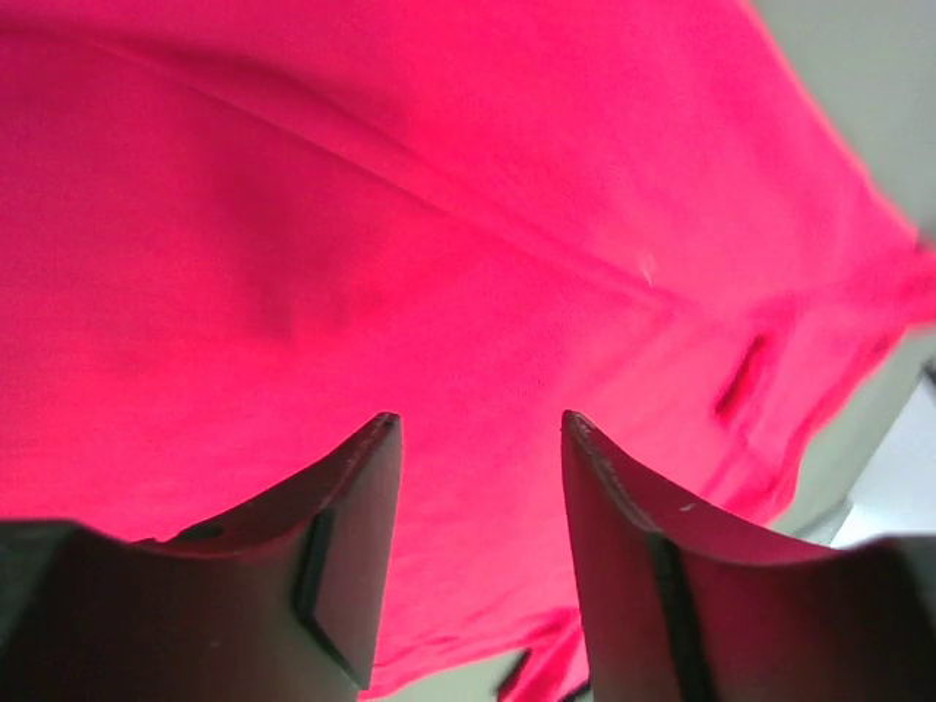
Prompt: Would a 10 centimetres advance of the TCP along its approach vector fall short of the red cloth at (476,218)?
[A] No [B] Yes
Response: A

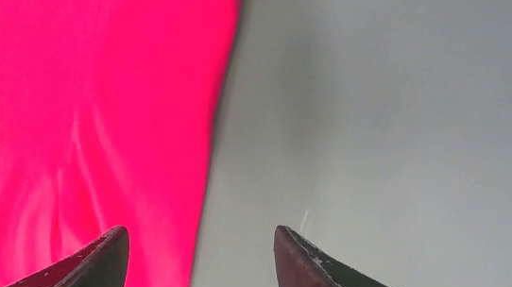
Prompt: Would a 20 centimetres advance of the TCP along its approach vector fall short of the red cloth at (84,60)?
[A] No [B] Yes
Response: A

